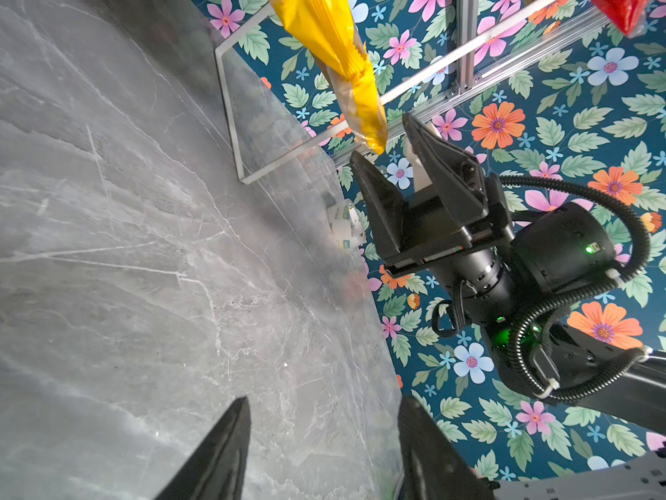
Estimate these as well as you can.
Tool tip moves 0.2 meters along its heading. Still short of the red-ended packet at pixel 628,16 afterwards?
No.
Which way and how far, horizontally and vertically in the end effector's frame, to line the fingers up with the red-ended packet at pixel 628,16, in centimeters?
The sideways and vertical offset from the gripper's axis to the red-ended packet at pixel 628,16 is 19.9 centimeters right and 13.5 centimeters up.
